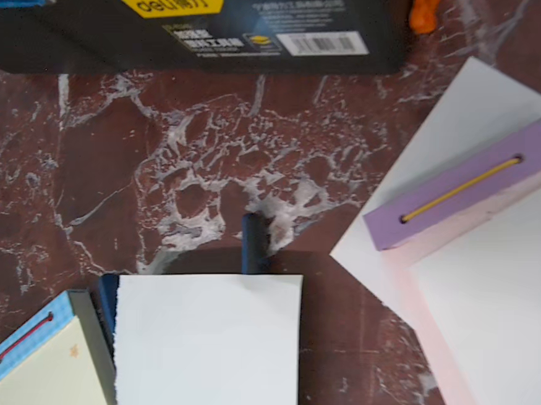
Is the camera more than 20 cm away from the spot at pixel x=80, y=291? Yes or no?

Yes

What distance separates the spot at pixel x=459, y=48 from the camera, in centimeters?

21 cm

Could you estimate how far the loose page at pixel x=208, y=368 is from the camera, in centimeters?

23 cm

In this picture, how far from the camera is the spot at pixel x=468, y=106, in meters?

0.21 m

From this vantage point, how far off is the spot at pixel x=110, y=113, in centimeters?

33 cm

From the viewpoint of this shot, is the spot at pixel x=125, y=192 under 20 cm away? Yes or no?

No

